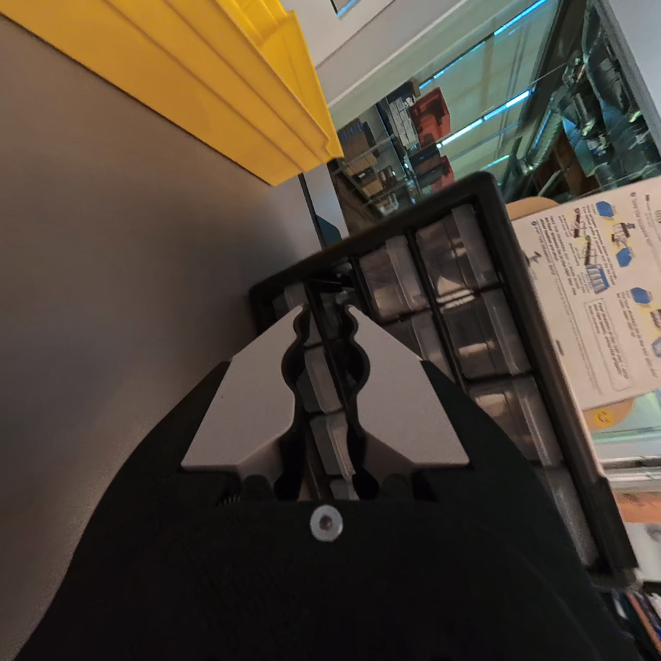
Estimate how far the spot at pixel (640, 521) lies from the spot at pixel (146, 425) in the physical scene. Report lengths in millimeters. Digits only.
3356
Estimate how far the spot at pixel (338, 453) lies from the spot at pixel (252, 23) in the physical scene. Report lengths in millimeters. Digits only.
517
Estimate how far the spot at pixel (160, 356) lies from the spot at pixel (630, 67) in the physical scene. Report lengths in millimeters. Digits only.
3369
Distance of the spot at pixel (252, 23) from the lens? Report lengths in millimeters. Digits only.
352
Depth reading at the spot at pixel (640, 521)? Report lengths in millimeters. Digits only.
2059
The spot at pixel (560, 386) — depth? Report lengths in millimeters. Digits only.
164
Estimate depth: the spot at pixel (338, 453). Report lengths in millimeters. Digits only.
233
